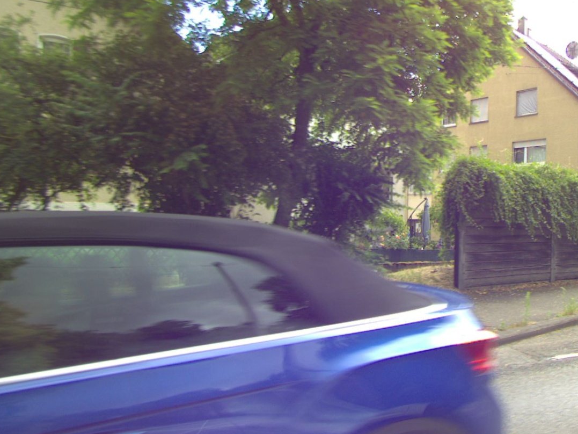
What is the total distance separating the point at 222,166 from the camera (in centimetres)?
705

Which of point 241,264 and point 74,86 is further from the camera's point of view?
point 74,86

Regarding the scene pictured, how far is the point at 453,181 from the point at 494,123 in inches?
760

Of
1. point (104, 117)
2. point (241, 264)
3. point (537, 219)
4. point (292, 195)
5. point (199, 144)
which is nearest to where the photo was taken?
point (241, 264)

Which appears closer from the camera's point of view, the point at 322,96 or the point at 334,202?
the point at 322,96

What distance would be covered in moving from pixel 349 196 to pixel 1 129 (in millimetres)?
4581

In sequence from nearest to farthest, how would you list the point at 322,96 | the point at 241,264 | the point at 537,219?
the point at 241,264 → the point at 322,96 → the point at 537,219

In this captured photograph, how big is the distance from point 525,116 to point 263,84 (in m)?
23.1

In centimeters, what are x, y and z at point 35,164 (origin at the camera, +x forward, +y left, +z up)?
(689, 296, 60)

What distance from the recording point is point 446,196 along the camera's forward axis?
10655 mm

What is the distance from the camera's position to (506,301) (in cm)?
229

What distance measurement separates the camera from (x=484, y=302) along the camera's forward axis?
7.37 ft

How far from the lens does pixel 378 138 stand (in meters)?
9.41

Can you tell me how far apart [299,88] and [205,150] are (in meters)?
1.43

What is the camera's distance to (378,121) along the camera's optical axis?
229 inches

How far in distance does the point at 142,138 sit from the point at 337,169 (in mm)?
3387

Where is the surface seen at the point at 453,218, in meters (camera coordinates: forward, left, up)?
(10.15, -3.26, -0.03)

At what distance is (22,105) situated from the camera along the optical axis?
6.36 metres

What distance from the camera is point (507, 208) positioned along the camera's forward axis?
10281mm

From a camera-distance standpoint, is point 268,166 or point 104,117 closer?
point 104,117

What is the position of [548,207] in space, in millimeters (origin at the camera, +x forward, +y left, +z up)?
(10745, -5603, 215)

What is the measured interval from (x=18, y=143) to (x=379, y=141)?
6235mm

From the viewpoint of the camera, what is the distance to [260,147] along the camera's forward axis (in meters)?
7.02
